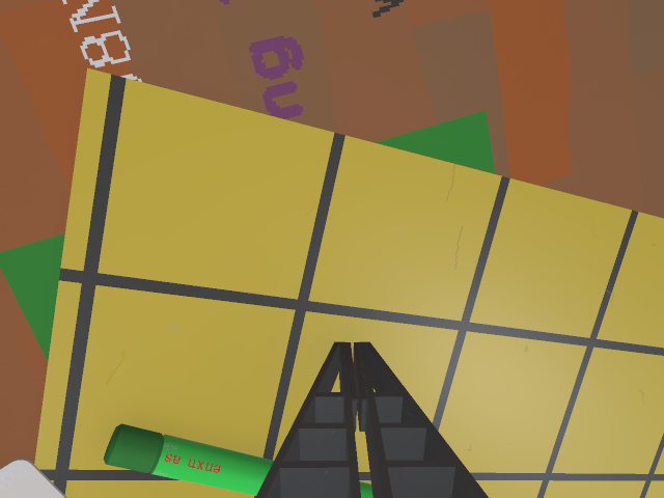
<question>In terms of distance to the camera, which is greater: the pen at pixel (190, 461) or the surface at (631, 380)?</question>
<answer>The surface at (631, 380)</answer>
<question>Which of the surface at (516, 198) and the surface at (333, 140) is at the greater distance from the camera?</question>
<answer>The surface at (516, 198)</answer>
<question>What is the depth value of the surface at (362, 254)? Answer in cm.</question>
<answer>14.2 cm</answer>
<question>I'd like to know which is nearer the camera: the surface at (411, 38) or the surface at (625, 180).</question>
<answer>The surface at (411, 38)</answer>
